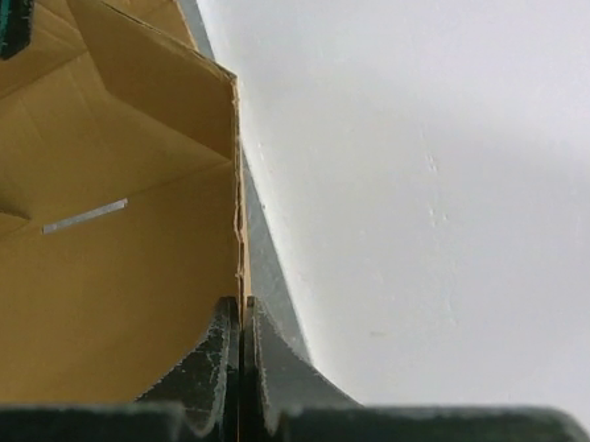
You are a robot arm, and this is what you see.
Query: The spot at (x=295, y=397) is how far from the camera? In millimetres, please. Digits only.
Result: 78
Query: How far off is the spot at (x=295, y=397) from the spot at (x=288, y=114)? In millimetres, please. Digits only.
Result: 515
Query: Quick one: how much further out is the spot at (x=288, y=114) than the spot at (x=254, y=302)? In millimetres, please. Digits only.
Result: 433
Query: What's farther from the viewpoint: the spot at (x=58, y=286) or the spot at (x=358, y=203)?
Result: spot at (x=358, y=203)
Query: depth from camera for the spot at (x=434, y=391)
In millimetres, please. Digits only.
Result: 645
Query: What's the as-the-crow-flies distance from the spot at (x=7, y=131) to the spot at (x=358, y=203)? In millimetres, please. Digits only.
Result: 417
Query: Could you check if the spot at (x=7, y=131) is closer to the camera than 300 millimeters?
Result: yes
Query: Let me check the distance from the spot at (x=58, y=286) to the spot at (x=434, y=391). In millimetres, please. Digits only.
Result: 531
